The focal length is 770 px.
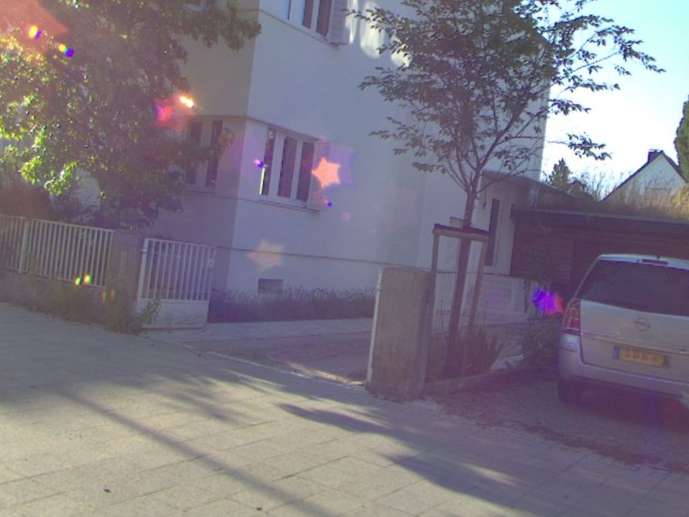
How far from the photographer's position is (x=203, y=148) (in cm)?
1302

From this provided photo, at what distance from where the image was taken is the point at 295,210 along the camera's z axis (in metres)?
13.4

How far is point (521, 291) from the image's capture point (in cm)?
1903

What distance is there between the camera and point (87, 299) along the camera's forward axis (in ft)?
32.5

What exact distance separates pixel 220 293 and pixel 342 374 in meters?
4.03

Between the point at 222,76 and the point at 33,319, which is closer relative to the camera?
the point at 33,319

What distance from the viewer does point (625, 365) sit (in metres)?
7.14

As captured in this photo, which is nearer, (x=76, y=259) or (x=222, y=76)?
(x=76, y=259)

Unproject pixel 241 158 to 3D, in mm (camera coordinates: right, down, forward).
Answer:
(-1622, -1547, 12404)

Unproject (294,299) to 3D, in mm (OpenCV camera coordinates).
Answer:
(-858, 681, 13363)

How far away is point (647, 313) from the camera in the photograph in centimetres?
704

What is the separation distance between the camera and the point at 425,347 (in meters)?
7.29

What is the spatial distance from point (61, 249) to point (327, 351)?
4238 mm

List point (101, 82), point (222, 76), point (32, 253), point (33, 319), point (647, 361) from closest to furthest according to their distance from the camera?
point (647, 361), point (101, 82), point (33, 319), point (32, 253), point (222, 76)

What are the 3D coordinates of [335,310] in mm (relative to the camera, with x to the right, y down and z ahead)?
(-144, 891, 13742)

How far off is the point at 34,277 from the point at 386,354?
19.0ft

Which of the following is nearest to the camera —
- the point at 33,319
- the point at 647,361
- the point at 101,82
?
the point at 647,361

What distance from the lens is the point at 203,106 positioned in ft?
42.0

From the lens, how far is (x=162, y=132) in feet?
36.2

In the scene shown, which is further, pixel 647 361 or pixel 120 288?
pixel 120 288

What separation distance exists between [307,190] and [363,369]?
234 inches

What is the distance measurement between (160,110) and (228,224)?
2150 mm

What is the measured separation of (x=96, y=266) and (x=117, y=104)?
6.67ft
